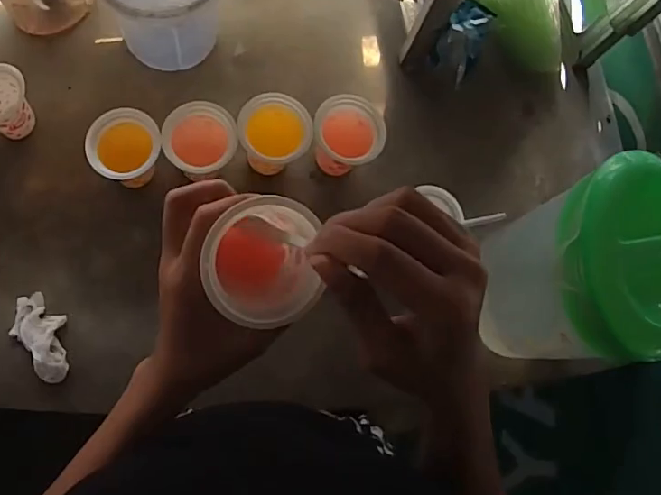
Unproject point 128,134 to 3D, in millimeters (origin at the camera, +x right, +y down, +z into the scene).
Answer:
(-188, -108, 493)

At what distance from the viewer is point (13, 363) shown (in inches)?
19.80

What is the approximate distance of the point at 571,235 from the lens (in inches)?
15.39

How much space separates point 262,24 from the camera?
2.067 ft

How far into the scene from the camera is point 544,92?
2.303 ft

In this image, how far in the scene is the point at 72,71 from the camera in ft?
1.898

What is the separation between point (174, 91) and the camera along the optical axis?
60.9 centimetres

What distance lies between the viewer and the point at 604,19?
0.629 metres

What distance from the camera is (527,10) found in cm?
57.2

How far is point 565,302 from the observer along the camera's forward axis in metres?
0.401
